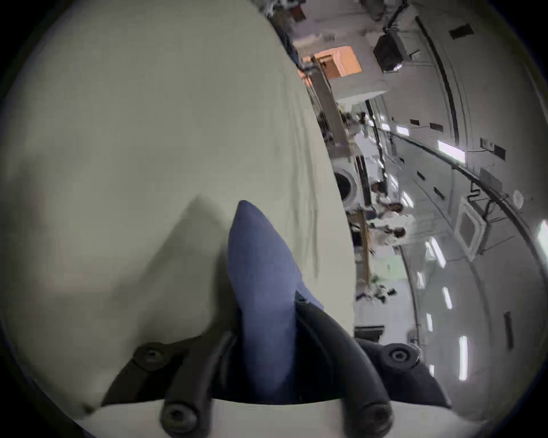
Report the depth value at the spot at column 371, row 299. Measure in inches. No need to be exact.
Looking through the camera, the spot at column 371, row 299 is about 137 inches away.
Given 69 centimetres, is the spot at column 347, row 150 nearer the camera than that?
No.
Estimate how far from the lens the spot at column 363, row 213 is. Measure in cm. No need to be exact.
Seen from the camera, the spot at column 363, row 213 lies at a depth of 166 centimetres.
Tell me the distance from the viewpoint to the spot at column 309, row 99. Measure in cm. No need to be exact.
The camera is separated from the spot at column 309, row 99 by 81 centimetres.
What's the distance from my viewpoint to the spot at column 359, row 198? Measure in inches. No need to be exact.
Seen from the camera, the spot at column 359, row 198 lies at a depth of 61 inches.
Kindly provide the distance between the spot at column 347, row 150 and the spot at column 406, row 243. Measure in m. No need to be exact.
The distance from the spot at column 347, row 150 to the spot at column 406, row 243 is 7.03 metres.
